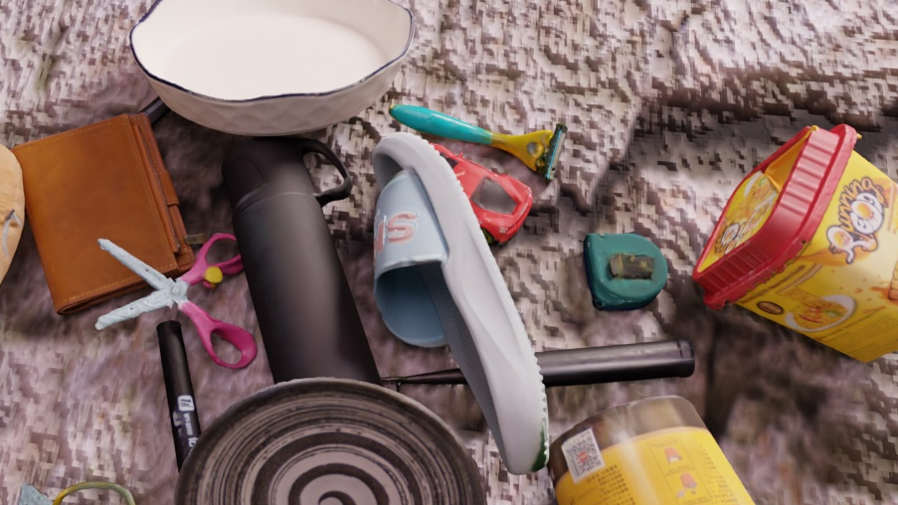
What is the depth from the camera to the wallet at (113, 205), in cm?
66.2
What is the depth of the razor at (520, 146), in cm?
68.4
